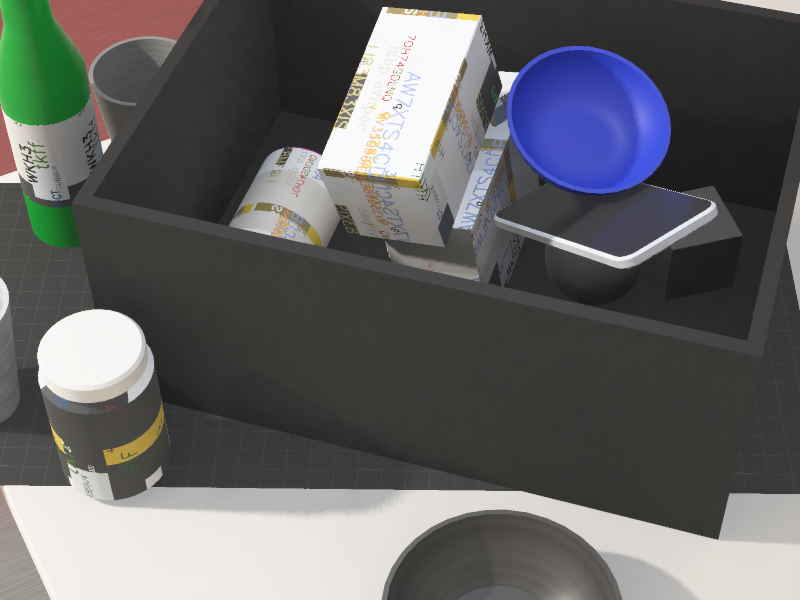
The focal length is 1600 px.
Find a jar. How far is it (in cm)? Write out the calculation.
Position in the image: (104, 404)
Opposite edges: (84, 311), (121, 498)
Apparent span = √((121 - 84)² + (498 - 311)²) = 191 px
Actual span ≈ 12.1 cm
Distance = focal length · actual span / apparent span = 1600 · 12.1 / 191 = 101.4 cm
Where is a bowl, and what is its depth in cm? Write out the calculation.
Position in the image: (588, 120)
Opposite edges: (507, 121), (669, 121)
Apparent span = 669 - 507 = 162 px
Actual span ≈ 10.4 cm
Distance = focal length · actual span / apparent span = 1600 · 10.4 / 162 = 102.7 cm
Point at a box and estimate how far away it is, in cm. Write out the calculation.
Position in the image: (412, 126)
Opposite edges: (370, 236), (450, 13)
Apparent span = √((450 - 370)² + (236 - 13)²) = 237 px
Actual span ≈ 14.8 cm
Distance = focal length · actual span / apparent span = 1600 · 14.8 / 237 = 99.9 cm
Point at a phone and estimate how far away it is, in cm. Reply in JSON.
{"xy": [608, 221], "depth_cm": 96.9}
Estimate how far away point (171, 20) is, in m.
2.50
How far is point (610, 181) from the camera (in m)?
1.01
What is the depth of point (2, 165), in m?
2.27
